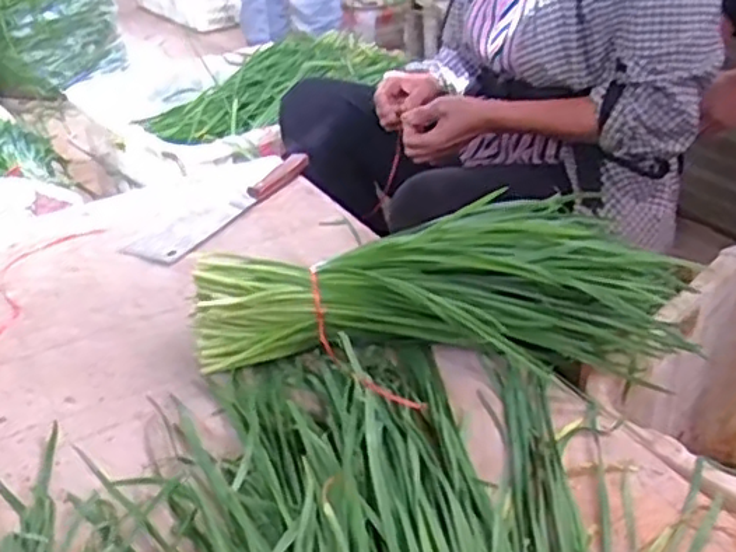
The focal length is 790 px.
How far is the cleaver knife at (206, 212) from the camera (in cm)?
104.1
